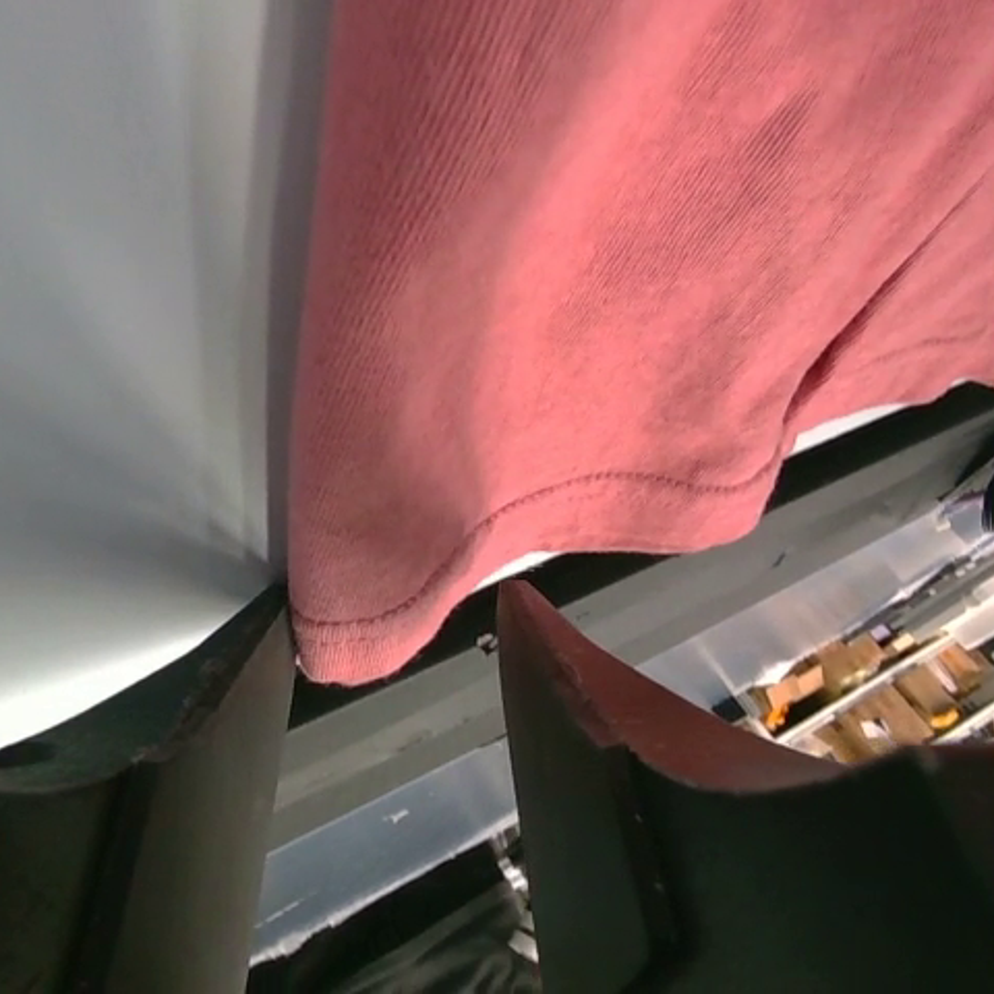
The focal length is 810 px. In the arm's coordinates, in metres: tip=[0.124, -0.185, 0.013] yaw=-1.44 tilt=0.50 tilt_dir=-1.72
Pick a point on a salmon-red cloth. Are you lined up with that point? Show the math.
Salmon-red cloth: pixel (636, 239)
Where the gripper would land: (388, 599)
Gap right in the picture ≈ 0.042 m
Gap up in the picture ≈ 0.061 m
Picture right, in the arm's axes = (cos(yaw), sin(yaw)) = (cos(-1.44), sin(-1.44)) = (0.130, -0.991)
Picture up, in the arm's axes = (-sin(yaw), cos(yaw)) = (0.991, 0.130)
Move = gap right × picture right + gap up × picture up = 0.042 × (0.130, -0.991) + 0.061 × (0.991, 0.130) = (0.066, -0.034) m
Target = tip + move = (0.124, -0.185) + (0.066, -0.034) = (0.190, -0.219) m
Distance to move = √(0.066² + (-0.034)²) = 0.074 m
Lined up (within 0.02 m)? 0.074 ≥ 0.02, so no
